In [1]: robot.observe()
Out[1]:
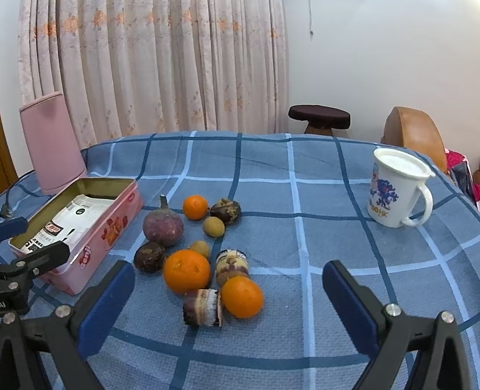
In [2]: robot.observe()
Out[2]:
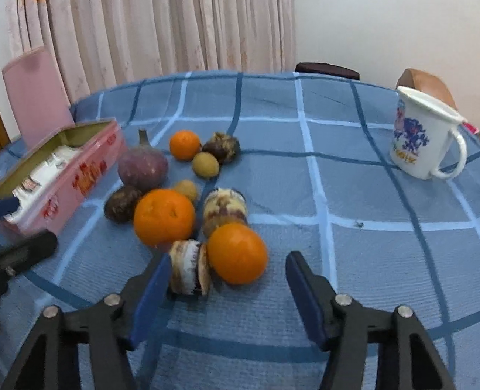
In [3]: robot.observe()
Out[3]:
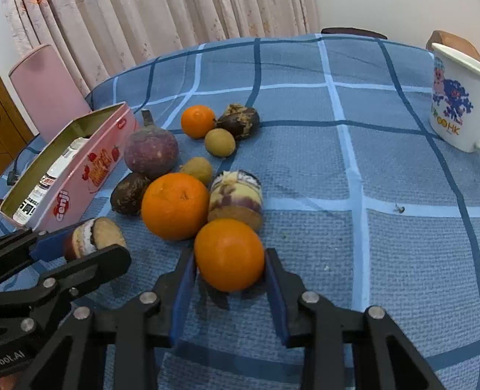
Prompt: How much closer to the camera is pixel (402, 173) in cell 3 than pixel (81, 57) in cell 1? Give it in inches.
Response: 24.5 inches

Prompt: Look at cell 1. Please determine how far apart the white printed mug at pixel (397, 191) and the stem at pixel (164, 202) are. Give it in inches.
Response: roughly 12.2 inches

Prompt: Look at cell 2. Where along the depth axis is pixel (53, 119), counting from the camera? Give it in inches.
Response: roughly 13.4 inches

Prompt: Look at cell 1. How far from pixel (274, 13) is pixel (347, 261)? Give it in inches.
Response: roughly 99.8 inches

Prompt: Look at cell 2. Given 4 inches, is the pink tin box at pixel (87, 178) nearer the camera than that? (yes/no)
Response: no

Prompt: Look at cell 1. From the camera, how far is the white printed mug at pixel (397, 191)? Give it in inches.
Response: roughly 10.1 inches

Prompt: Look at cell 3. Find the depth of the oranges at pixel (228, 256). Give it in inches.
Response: roughly 4.0 inches

